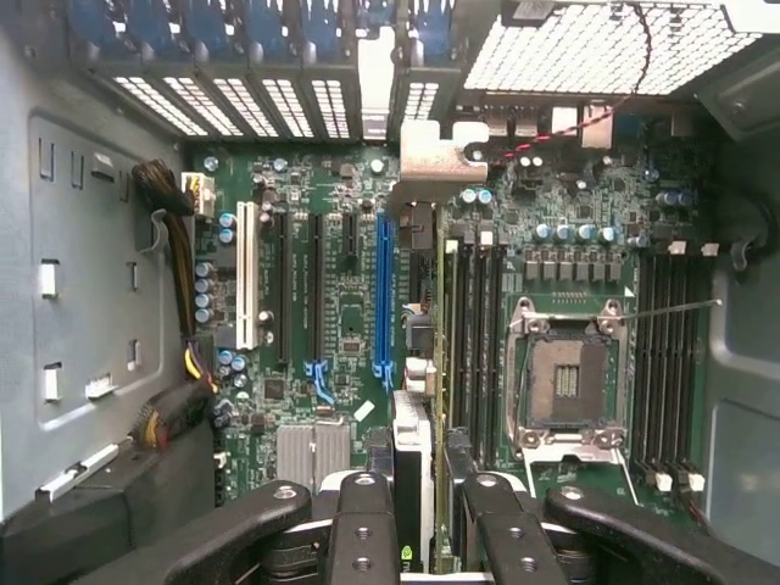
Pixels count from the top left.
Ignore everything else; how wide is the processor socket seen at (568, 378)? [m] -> 0.077 metres
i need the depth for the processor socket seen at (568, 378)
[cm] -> 30.1 centimetres
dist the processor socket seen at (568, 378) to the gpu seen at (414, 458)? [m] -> 0.201 metres
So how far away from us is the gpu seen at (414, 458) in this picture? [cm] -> 13.0 centimetres
